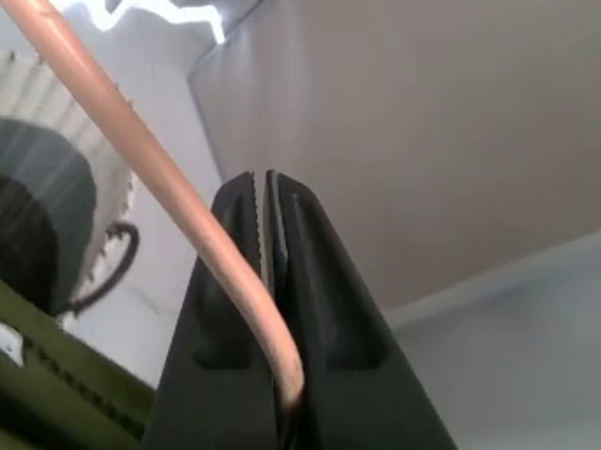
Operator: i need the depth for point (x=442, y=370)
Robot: 113.8 cm
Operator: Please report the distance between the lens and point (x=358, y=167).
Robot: 128.7 cm
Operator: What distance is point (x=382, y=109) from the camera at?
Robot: 124.4 cm
